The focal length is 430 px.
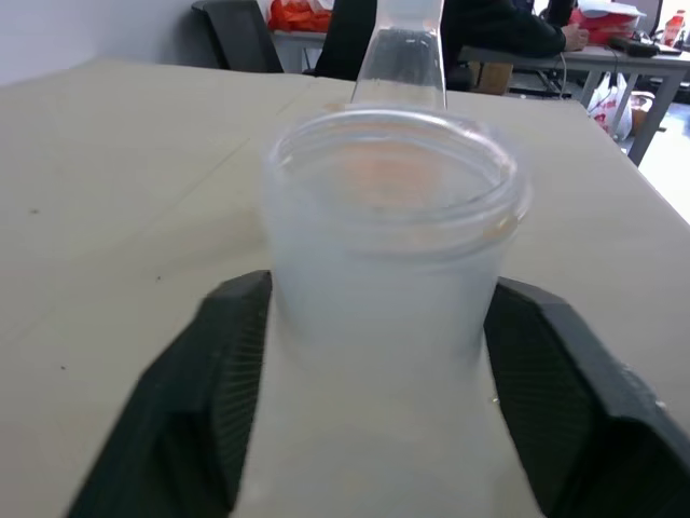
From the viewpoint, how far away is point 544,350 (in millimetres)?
68

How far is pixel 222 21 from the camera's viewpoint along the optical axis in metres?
0.918

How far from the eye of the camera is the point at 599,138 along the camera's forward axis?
1.693 ft

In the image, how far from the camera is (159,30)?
0.824 meters

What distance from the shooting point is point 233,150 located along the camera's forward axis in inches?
16.79

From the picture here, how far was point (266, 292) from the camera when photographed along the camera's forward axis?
8.4cm

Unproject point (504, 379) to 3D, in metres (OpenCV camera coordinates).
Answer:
(0.030, 0.023, 0.081)

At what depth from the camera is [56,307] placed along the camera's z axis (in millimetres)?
228

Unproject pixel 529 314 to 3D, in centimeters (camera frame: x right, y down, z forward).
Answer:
(3.2, 0.9, 7.4)

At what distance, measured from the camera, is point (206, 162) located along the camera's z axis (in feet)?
1.316

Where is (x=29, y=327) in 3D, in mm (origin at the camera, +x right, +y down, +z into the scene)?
(-161, 34, 215)

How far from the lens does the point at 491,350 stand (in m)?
0.084
